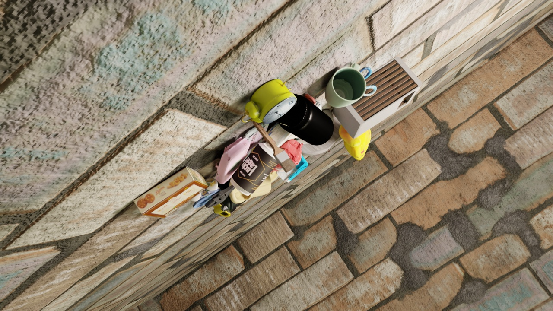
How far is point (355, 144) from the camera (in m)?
1.28
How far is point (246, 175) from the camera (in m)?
1.07
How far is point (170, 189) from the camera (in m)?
0.93
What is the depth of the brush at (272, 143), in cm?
87.9
